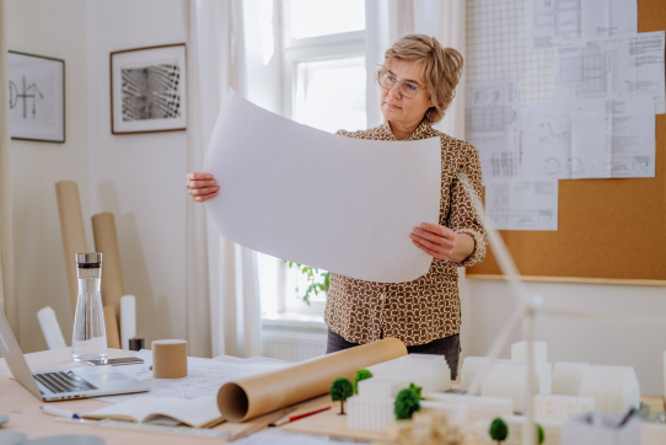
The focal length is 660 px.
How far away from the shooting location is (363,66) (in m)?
3.20

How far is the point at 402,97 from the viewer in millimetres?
1778

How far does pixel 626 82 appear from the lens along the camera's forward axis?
2448mm

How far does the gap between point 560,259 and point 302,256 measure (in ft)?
4.71

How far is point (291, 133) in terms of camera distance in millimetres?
1466

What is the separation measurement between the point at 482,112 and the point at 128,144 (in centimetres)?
194

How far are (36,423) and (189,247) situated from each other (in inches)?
82.0

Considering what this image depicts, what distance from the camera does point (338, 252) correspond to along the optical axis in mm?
1488

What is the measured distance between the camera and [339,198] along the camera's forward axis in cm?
147

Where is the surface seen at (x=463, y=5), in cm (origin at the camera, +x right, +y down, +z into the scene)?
(52, -87, 265)

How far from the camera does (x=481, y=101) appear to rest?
8.79 feet

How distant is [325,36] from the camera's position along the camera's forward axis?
3.24m

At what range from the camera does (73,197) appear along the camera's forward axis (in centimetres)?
329

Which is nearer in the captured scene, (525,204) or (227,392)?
(227,392)

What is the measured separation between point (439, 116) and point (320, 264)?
637 millimetres

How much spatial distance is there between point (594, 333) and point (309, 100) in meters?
1.73

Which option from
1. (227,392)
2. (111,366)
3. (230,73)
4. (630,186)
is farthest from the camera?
(230,73)

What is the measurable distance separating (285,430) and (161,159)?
2.62 m

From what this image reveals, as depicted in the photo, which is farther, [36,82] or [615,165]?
[36,82]

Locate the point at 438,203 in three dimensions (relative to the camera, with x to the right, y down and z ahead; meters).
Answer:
(0.23, -0.04, 1.44)

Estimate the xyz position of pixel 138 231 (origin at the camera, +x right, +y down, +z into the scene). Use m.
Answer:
(-1.06, 0.05, 3.56)

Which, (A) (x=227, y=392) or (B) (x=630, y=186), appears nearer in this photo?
(A) (x=227, y=392)

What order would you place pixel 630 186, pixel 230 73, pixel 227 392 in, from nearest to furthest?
pixel 227 392 → pixel 630 186 → pixel 230 73
